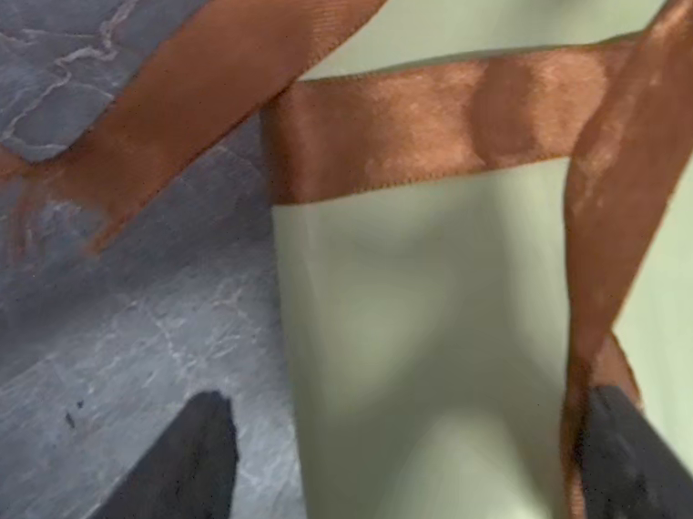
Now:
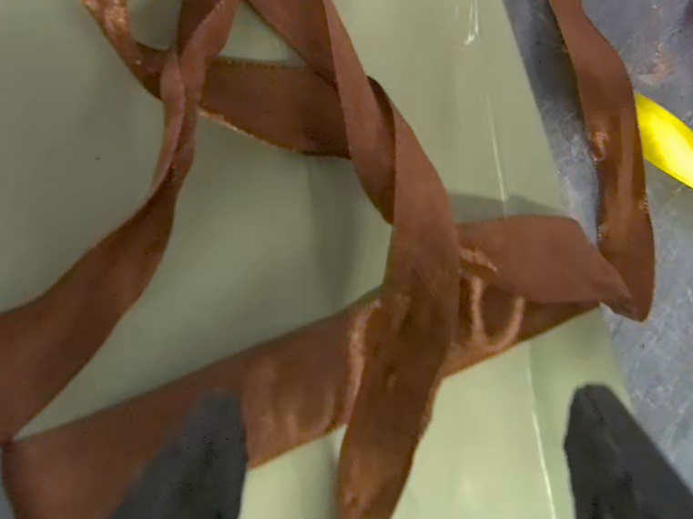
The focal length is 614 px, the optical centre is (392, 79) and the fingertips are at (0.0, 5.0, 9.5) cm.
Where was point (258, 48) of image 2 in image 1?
out of view
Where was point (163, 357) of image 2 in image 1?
[428, 40]
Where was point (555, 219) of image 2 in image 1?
out of view
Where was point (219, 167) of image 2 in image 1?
out of view
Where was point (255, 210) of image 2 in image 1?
out of view
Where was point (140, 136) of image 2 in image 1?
out of view
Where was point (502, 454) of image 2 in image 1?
out of view
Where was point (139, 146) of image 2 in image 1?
out of view
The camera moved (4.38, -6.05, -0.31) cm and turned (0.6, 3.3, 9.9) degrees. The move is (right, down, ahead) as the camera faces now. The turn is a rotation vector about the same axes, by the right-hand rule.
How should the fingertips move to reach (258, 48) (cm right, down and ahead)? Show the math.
Same point in image 1: out of view, so can't triangulate
Estimated depth ≈ 13.9 cm
Right of the camera = (x - centre x) * depth / focal length = (258 - 392) * 13.9 / 614 = -3.0 cm
Down from the camera = (y - centre y) * depth / focal length = (48 - 79) * 13.9 / 614 = -0.7 cm
From the fingertips = (right, down, depth) - fingertips = (-3.0, -0.7, 13.9) - (0.0, 5.0, 9.5) = (-3.0, -5.7, 4.4) cm
Between the fingers? no
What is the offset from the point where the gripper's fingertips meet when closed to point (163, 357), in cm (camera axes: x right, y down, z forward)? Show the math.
Same point in image 1: (428, 40)
Lens distortion: small
Corrected for the turn = (428, 40) rotated by (-0.6, -3.3, -9.9) degrees = (386, 44)
Disparity in y = 44 - 357 = -313 px
Pixels from centre = 44 - 79 = -35 px
Depth = (focal length * move down - pixels from centre * move ahead) / disparity = (614 * (-6.05) - (-35) * (-0.31)) / (-313) = (-3714.7 - 10.85) / (-313) = -3725.55 / (-313) = 11.9 cm
Right of the camera ≈ -4.5 cm
Down from the camera ≈ 5.1 cm
From the fingertips = (right, down, depth) - fingertips = (-4.5, 5.1, 11.9) - (0.0, 5.0, 9.5) = (-4.5, 0.1, 2.4) cm
Between the fingers? no
